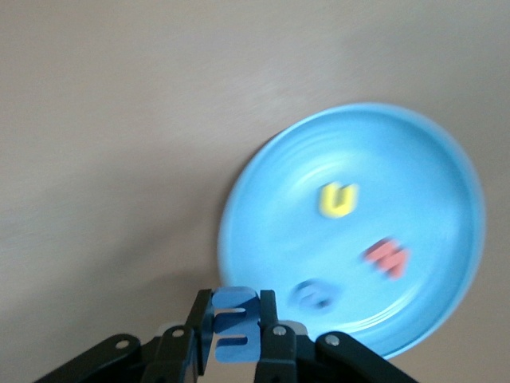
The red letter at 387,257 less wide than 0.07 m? yep
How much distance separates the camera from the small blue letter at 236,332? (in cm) Maybe 14.7 cm.
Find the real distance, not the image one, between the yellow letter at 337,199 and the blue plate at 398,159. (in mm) My estimate is 57 mm.
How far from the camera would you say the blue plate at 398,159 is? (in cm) Maybe 23.6 cm.
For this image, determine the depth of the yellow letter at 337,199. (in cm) It's 23.4 cm away.
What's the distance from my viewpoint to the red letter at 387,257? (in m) It's about 0.245 m away.
